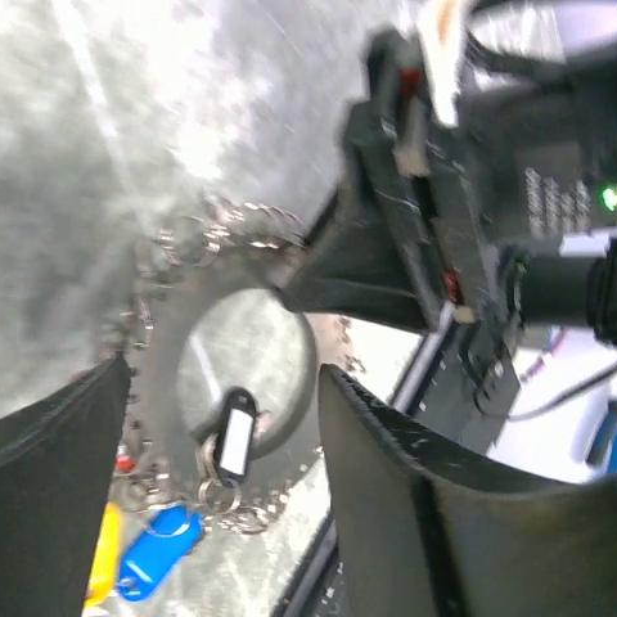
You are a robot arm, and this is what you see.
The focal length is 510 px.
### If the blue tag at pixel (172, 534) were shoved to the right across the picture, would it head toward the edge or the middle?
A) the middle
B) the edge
A) the middle

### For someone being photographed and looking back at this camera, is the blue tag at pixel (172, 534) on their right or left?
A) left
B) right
B) right

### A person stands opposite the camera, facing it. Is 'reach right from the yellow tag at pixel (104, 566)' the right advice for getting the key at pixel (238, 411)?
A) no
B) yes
A) no

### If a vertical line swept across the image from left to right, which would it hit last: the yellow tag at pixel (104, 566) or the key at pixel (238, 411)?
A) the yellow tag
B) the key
B) the key

